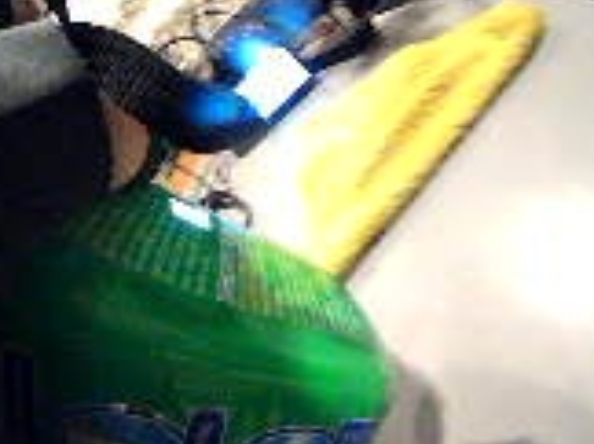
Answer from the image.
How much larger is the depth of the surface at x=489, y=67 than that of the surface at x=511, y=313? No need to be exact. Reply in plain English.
The surface at x=489, y=67 is farther by 5cm.

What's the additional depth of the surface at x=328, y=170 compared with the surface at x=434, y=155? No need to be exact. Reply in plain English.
Just about 8cm.

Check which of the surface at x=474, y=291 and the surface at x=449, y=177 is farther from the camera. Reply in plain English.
It's the surface at x=449, y=177.

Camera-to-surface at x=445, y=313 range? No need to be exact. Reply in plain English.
About 14cm.

